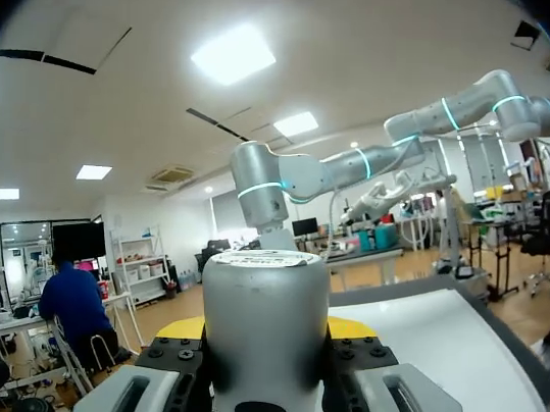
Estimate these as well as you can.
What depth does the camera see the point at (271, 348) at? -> 0.2 feet
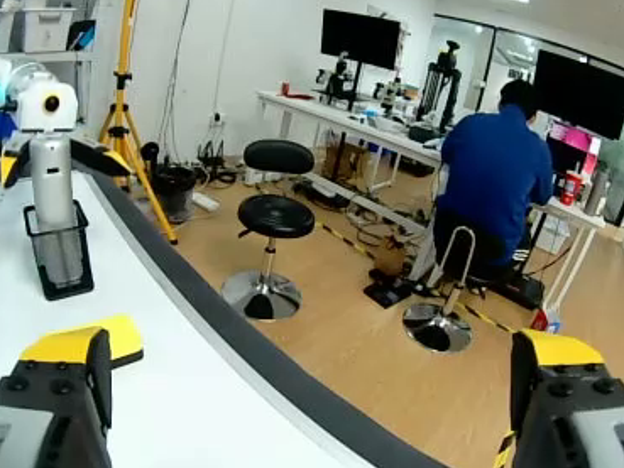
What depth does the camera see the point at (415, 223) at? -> 7.7 feet
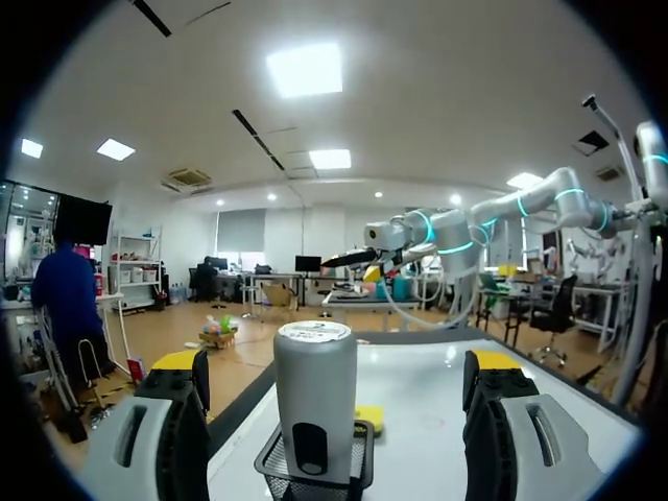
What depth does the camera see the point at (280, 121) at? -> 7.1 feet
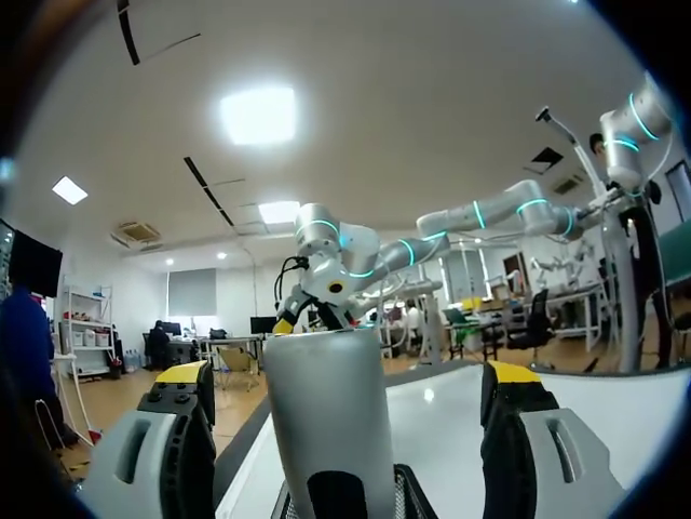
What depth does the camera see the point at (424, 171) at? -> 8.8 feet
